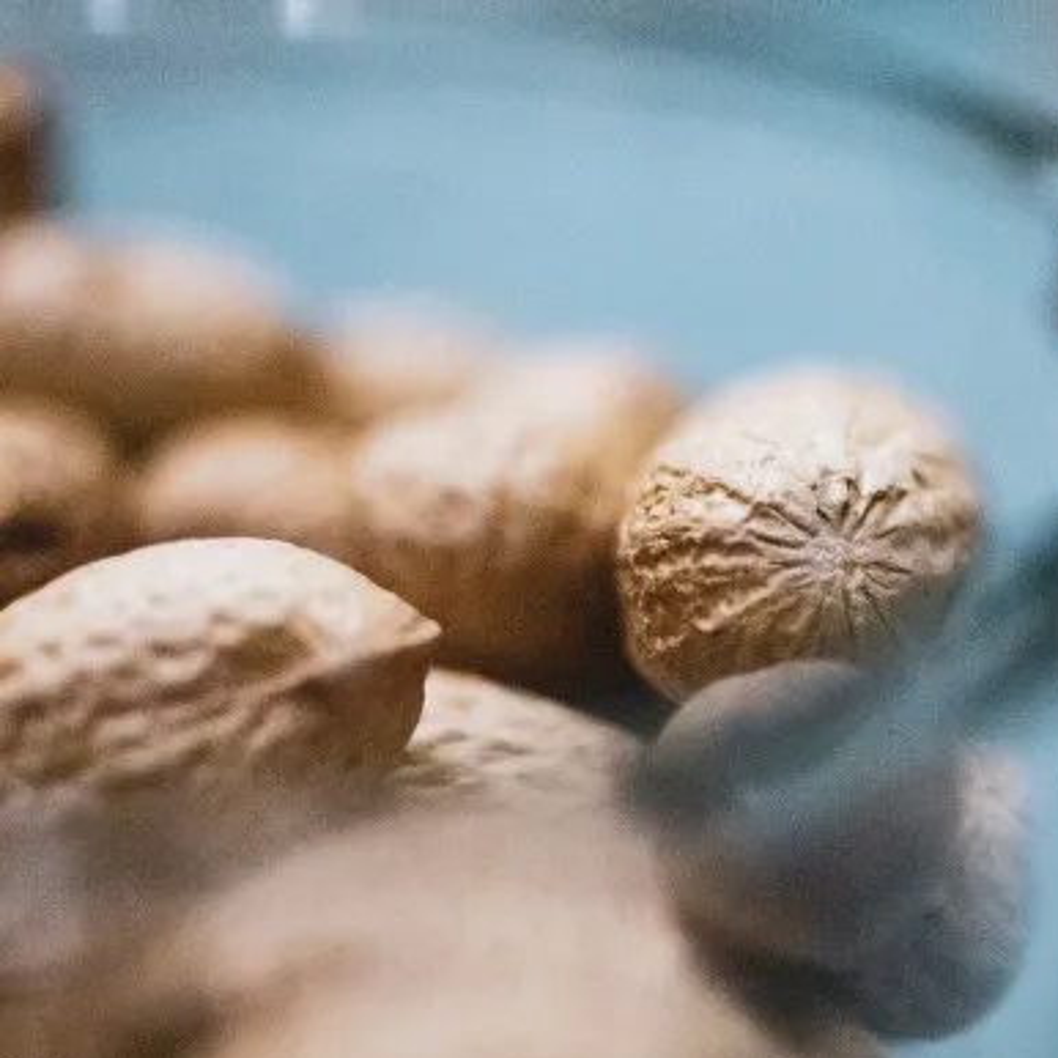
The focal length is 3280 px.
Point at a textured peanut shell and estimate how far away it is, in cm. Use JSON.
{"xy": [793, 530], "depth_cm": 14.5}
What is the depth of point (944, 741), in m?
0.12
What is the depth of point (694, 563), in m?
0.14
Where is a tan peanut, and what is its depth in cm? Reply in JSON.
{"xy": [848, 862], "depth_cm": 11.7}
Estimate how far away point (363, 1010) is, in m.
0.12
